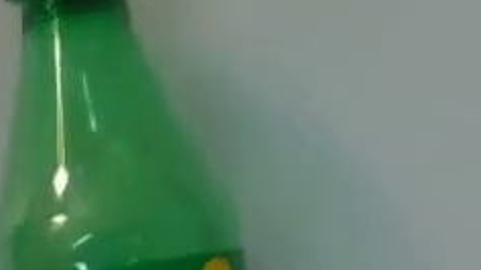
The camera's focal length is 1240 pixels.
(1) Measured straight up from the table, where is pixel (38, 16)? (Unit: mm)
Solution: 38 mm
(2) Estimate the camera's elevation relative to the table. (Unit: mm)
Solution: 333 mm
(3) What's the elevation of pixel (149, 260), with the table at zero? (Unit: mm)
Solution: 55 mm
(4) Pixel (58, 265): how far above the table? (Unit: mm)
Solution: 50 mm
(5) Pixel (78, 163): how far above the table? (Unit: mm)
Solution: 45 mm
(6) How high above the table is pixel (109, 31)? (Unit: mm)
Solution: 38 mm
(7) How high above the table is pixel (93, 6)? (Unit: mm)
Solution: 40 mm
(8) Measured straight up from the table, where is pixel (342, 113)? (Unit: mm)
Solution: 0 mm
